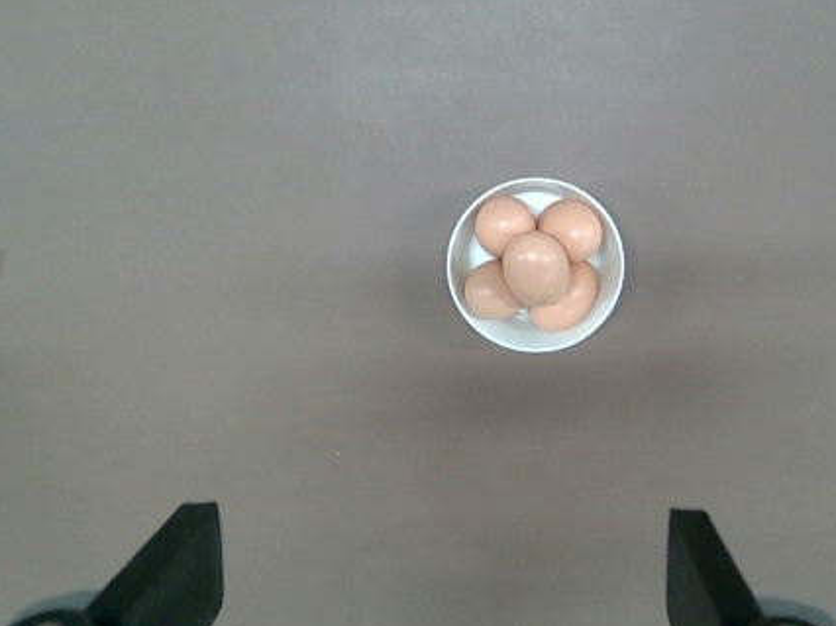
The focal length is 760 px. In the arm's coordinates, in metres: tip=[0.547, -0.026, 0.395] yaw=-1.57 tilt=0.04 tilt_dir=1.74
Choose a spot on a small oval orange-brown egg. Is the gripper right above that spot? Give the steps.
Small oval orange-brown egg: pixel (560, 314)
Spot straight below the gripper: (499, 272)
Offset right in the image ~ 0.041 m
Offset up in the image ~ -0.030 m
Image right, in the arm's axes = (cos(yaw), sin(yaw)) = (cos(-1.57), sin(-1.57)) = (0.001, -1.000)
Image up, in the arm's axes = (-sin(yaw), cos(yaw)) = (1.000, 0.001)
Move = offset right * image right + offset up * image up = 0.041 * (0.001, -1.000) + (-0.030) * (1.000, 0.001) = (-0.030, -0.041) m
New position = tip + move = (0.547, -0.026) + (-0.030, -0.041) = (0.517, -0.067) m
Length of the move = sqrt((-0.030)**2 + (-0.041)**2) = 0.051 m
Lined up (within 0.02 m)? 0.051 >= 0.02, so no
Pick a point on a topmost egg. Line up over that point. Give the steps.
Topmost egg: pixel (503, 216)
Spot straight below the gripper: (499, 272)
Offset right in the image ~ 0.003 m
Offset up in the image ~ 0.038 m
Image right, in the arm's axes = (cos(yaw), sin(yaw)) = (cos(-1.57), sin(-1.57)) = (0.001, -1.000)
Image up, in the arm's axes = (-sin(yaw), cos(yaw)) = (1.000, 0.001)
Move = offset right * image right + offset up * image up = 0.003 * (0.001, -1.000) + 0.038 * (1.000, 0.001) = (0.038, -0.003) m
New position = tip + move = (0.547, -0.026) + (0.038, -0.003) = (0.585, -0.029) m
Length of the move = sqrt(0.038**2 + (-0.003)**2) = 0.038 m
Lined up before moving (within 0.02 m)? 0.038 >= 0.02, so no
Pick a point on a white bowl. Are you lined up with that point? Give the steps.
White bowl: pixel (517, 334)
Spot straight below the gripper: (499, 272)
Offset right in the image ~ 0.011 m
Offset up in the image ~ -0.045 m
Image right, in the arm's axes = (cos(yaw), sin(yaw)) = (cos(-1.57), sin(-1.57)) = (0.001, -1.000)
Image up, in the arm's axes = (-sin(yaw), cos(yaw)) = (1.000, 0.001)
Move = offset right * image right + offset up * image up = 0.011 * (0.001, -1.000) + (-0.045) * (1.000, 0.001) = (-0.045, -0.011) m
New position = tip + move = (0.547, -0.026) + (-0.045, -0.011) = (0.502, -0.037) m
Length of the move = sqrt((-0.045)**2 + (-0.011)**2) = 0.046 m
Lined up (within 0.02 m)? 0.046 >= 0.02, so no
